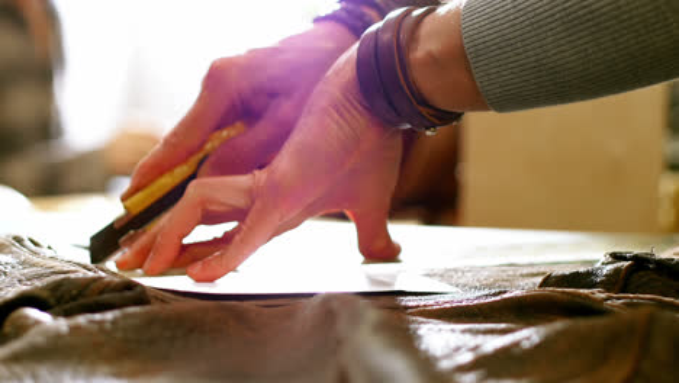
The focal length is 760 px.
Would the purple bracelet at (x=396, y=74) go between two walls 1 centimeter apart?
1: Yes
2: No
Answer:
2: No
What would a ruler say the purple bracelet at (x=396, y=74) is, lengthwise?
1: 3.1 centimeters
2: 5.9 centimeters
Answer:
2: 5.9 centimeters
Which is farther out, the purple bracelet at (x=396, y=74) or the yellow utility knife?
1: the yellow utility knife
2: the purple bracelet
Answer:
1: the yellow utility knife
